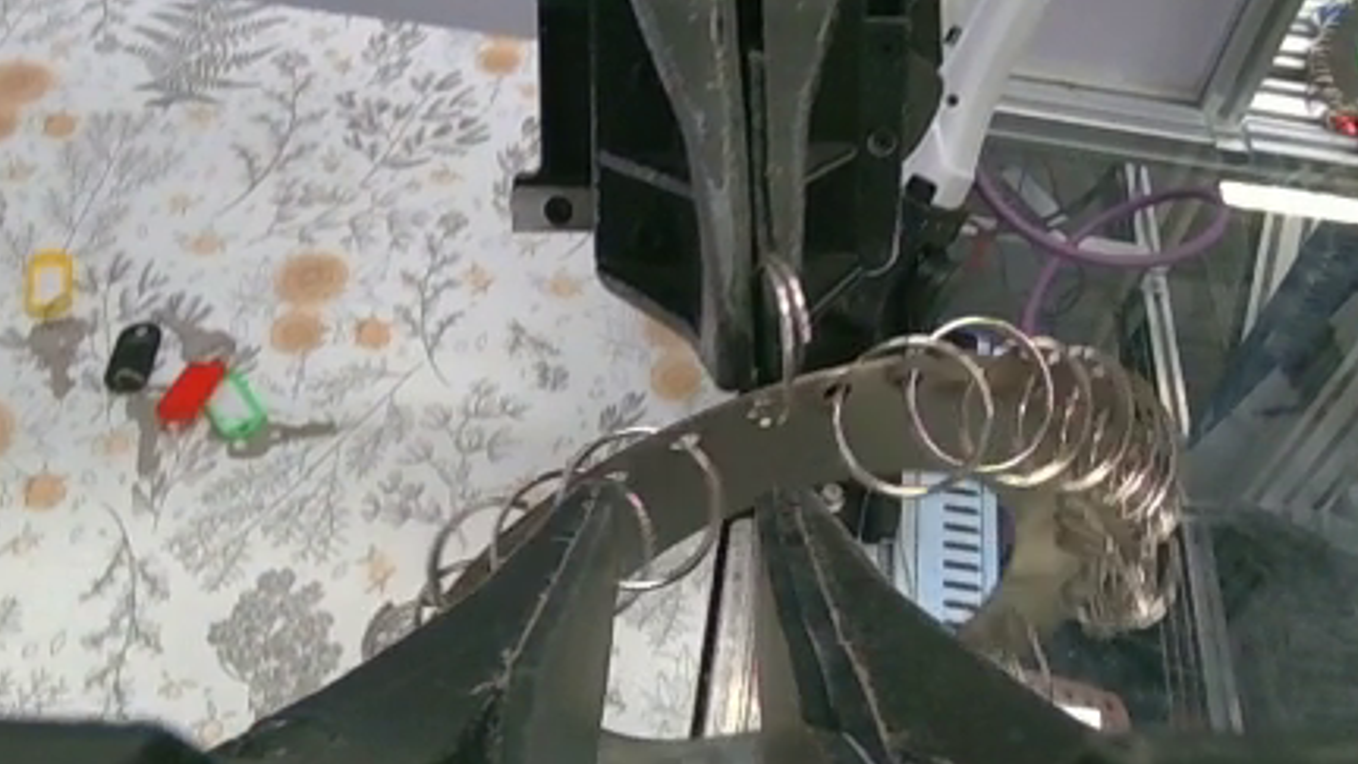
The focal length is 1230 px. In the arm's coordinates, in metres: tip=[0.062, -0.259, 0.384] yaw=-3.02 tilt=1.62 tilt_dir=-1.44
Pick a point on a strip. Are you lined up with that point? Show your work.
Strip: pixel (1007, 429)
Spot straight below the gripper: (672, 545)
Error right in the image ≈ 0.045 m
Error up in the image ≈ 0.019 m
Image right, in the arm's axes = (cos(yaw), sin(yaw)) = (cos(-3.02), sin(-3.02)) = (-0.993, -0.121)
Image up, in the arm's axes = (-sin(yaw), cos(yaw)) = (0.121, -0.993)
Move = error right × image right + error up × image up = 0.045 × (-0.993, -0.121) + 0.019 × (0.121, -0.993) = (-0.042, -0.024) m
Goal = tip + move = (0.062, -0.259) + (-0.042, -0.024) = (0.020, -0.283) m
Distance to move = √((-0.042)² + (-0.024)²) = 0.048 m
Lined up (within 0.02 m)? 0.048 ≥ 0.02, so no
